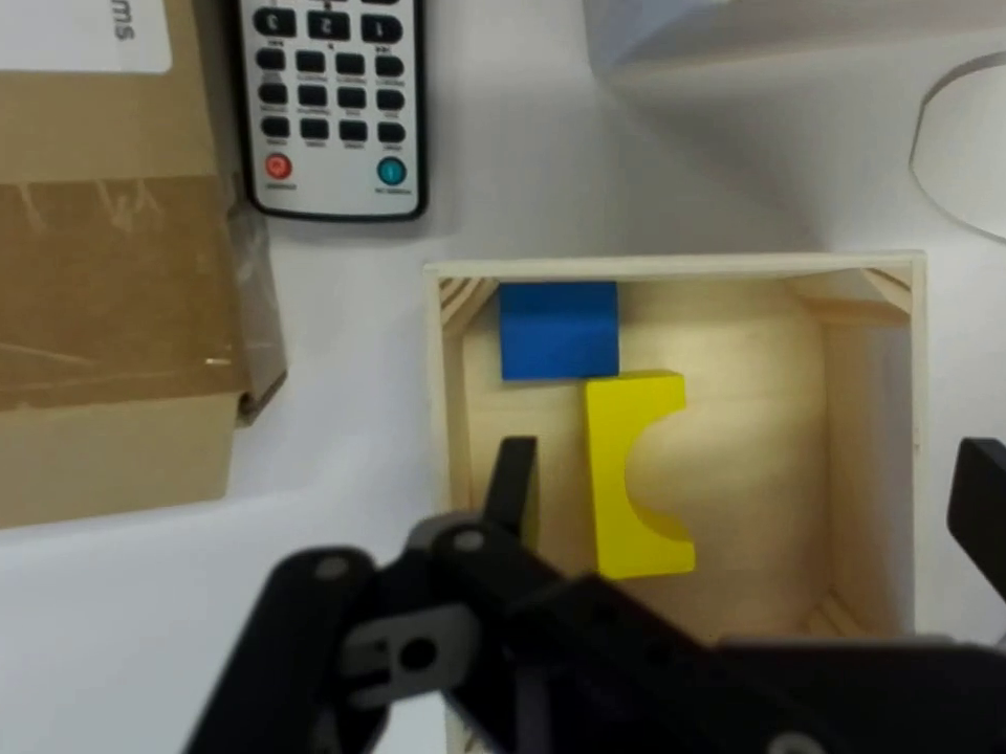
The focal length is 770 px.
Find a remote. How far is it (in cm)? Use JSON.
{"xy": [334, 105], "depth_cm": 21.1}
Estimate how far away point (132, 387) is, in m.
0.194
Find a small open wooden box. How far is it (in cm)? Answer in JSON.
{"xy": [909, 424], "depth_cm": 21.2}
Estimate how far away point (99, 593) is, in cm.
26.1
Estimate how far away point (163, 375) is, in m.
0.195
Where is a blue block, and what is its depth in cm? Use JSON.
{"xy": [560, 330], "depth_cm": 23.3}
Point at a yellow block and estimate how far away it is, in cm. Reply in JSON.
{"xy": [608, 471], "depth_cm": 23.1}
